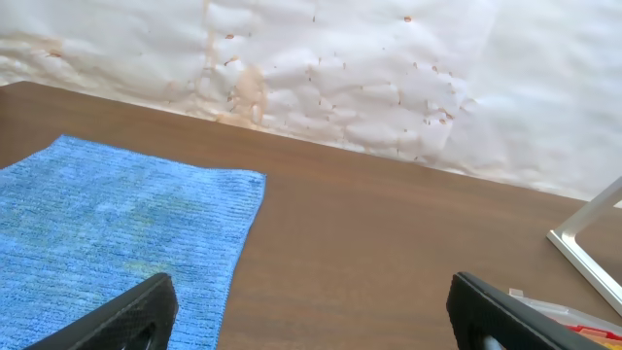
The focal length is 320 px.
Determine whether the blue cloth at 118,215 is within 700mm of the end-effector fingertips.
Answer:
Yes.
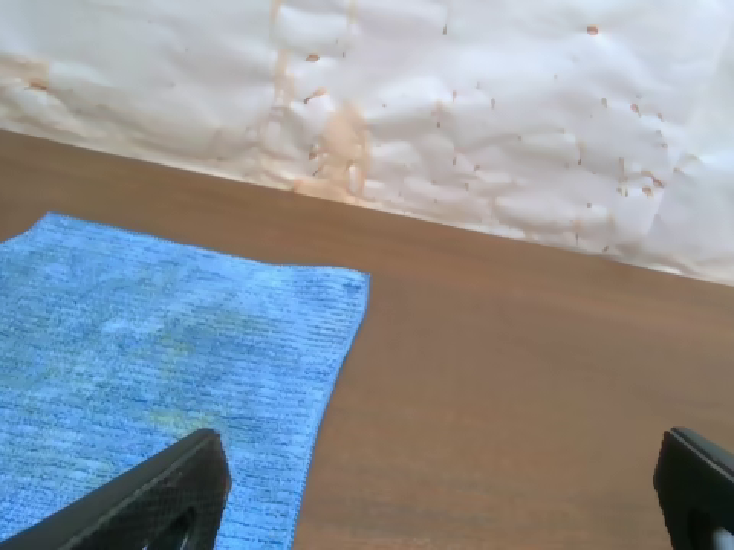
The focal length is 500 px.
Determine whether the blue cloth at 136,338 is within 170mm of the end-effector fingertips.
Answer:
No.
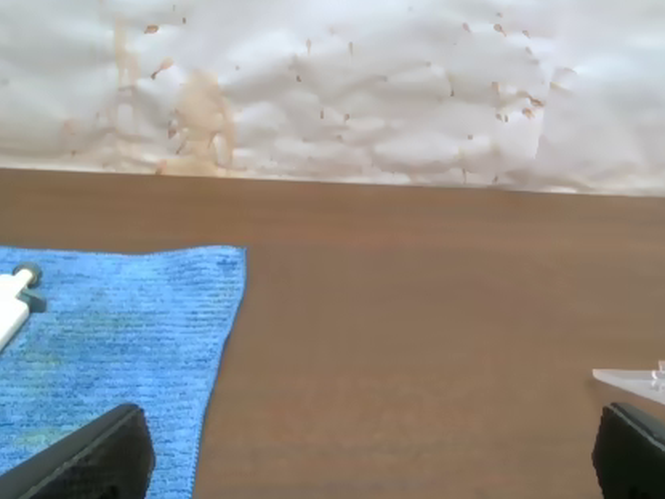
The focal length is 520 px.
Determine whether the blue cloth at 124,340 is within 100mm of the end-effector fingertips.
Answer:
No.
